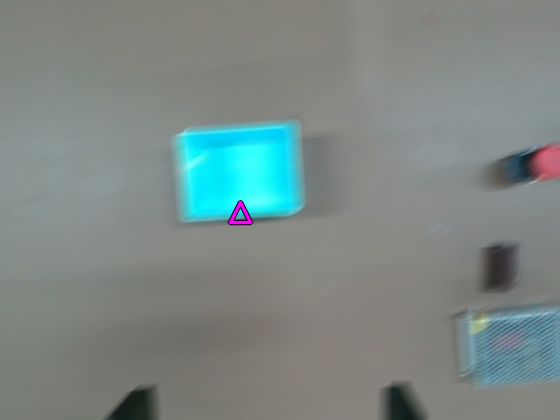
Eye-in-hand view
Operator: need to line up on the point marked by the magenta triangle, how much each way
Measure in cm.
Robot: Left 6.4 cm / up 7.7 cm
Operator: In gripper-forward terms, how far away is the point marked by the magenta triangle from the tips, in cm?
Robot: About 37.0 cm
